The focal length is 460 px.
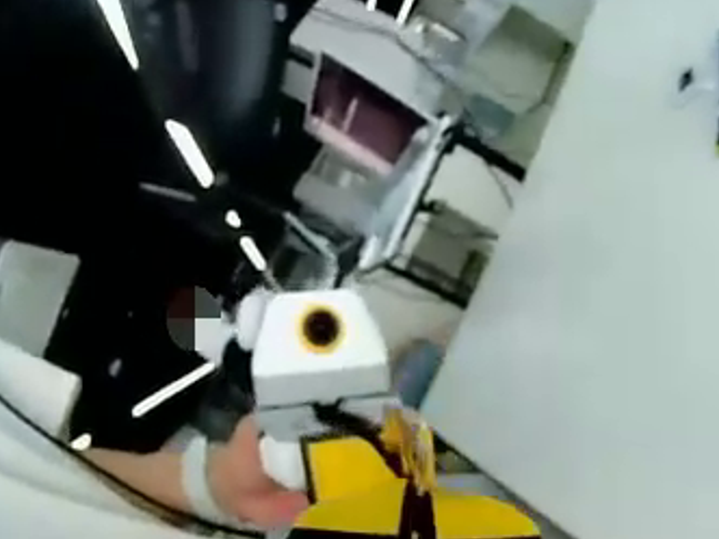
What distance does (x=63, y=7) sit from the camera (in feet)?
5.827

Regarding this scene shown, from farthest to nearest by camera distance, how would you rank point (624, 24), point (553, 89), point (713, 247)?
point (553, 89) → point (624, 24) → point (713, 247)

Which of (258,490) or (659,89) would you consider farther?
(659,89)

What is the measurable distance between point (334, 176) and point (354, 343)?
16.400 ft

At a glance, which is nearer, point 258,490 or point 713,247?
point 713,247

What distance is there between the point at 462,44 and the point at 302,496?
149.12 inches

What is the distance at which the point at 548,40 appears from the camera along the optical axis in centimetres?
300.5

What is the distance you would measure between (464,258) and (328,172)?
10.518 ft

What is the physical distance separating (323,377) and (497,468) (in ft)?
0.597

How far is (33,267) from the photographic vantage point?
2.286 metres

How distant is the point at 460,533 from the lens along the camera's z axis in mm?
77

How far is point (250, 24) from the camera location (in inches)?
23.52

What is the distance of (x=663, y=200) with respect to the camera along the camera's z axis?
28.0cm

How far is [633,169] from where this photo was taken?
0.341m

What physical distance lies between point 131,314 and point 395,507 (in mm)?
4421

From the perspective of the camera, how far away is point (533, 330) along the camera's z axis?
1.281 ft

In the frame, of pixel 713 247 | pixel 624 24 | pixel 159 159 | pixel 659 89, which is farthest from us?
pixel 159 159

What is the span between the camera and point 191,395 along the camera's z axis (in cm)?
447.4

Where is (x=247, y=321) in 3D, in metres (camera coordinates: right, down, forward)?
(-0.068, 0.031, 0.271)

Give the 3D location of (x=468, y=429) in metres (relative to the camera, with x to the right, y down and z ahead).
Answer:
(0.102, 0.153, 0.409)

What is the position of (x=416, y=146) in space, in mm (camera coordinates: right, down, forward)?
(95, -209, 751)

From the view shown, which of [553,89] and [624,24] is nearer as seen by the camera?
[624,24]

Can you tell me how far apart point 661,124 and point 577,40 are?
270.1cm
